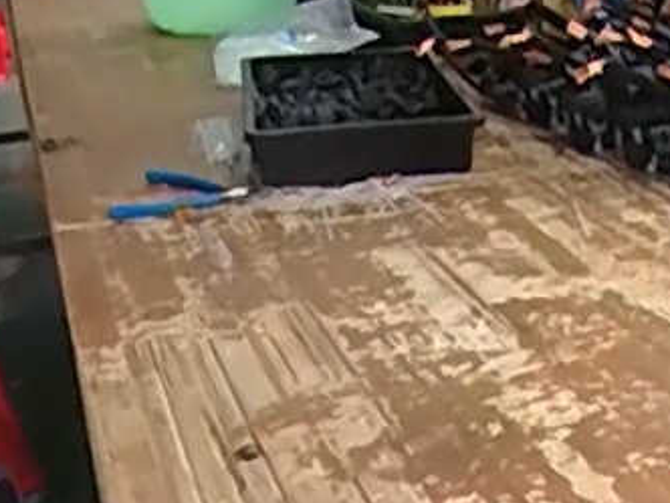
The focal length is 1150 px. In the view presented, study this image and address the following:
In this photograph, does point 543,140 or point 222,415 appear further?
point 543,140

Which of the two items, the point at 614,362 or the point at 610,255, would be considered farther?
the point at 610,255

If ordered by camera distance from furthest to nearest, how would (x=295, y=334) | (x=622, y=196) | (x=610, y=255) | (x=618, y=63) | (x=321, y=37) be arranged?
(x=321, y=37) → (x=618, y=63) → (x=622, y=196) → (x=610, y=255) → (x=295, y=334)

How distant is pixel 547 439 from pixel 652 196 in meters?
0.467

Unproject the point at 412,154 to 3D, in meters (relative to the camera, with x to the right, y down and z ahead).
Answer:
(0.080, -0.099, 1.177)

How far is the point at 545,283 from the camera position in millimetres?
917

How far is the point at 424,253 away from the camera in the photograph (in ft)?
3.249

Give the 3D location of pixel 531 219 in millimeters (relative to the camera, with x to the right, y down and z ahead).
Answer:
(184, -30, 1068)

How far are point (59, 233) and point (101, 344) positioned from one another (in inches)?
9.50

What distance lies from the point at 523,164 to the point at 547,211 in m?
0.154

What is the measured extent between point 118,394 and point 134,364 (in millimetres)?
49

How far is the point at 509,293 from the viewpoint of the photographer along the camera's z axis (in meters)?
0.904

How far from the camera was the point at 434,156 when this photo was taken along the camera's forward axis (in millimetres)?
1172

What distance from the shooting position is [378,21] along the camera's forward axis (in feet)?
5.653

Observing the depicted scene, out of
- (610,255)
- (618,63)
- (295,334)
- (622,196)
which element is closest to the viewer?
(295,334)

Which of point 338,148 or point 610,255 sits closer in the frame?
point 610,255

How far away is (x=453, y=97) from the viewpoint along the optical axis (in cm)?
131.5

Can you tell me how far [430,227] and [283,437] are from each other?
1.243 feet

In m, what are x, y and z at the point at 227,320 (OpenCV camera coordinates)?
(-0.083, 0.053, 0.886)

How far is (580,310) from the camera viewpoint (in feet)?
2.845

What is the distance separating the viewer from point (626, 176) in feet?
3.783

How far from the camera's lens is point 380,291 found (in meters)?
0.915

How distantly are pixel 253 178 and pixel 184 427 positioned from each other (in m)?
0.484
